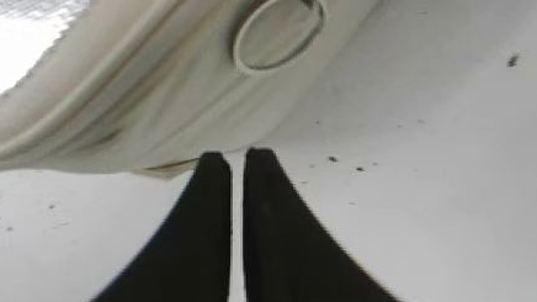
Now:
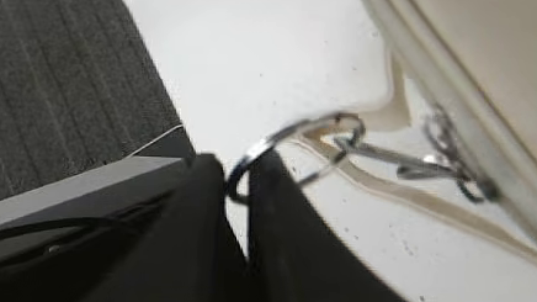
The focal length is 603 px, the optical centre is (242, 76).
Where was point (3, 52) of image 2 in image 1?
out of view
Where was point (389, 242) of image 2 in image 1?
[26, 184]
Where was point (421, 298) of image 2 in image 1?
[54, 221]
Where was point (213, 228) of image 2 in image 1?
on the gripper
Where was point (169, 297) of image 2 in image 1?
on the gripper
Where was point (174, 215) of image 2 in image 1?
on the gripper
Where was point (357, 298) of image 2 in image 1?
on the gripper
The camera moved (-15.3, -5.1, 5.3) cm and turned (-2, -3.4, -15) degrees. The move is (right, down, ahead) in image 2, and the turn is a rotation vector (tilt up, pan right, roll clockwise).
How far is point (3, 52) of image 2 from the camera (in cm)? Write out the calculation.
Same point in image 1: out of view, so can't triangulate
Estimated depth: about 121.0 cm
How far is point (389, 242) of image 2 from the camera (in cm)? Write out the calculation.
Same point in image 1: (26, 184)
Lens distortion: small
Corrected for the turn = (26, 184) rotated by (2, 3.4, 15) degrees = (49, 107)
Shift in x = 49 - 389 = -340 px
Pixels from centre = 49 - 242 = -193 px
Depth = (focal length * move right - pixels from centre * move ahead) / shift = (603 * (-15.3) - (-193) * 5.3) / (-340) = (-9225.9 - (-1022.9)) / (-340) = -8203 / (-340) = 24.1 cm
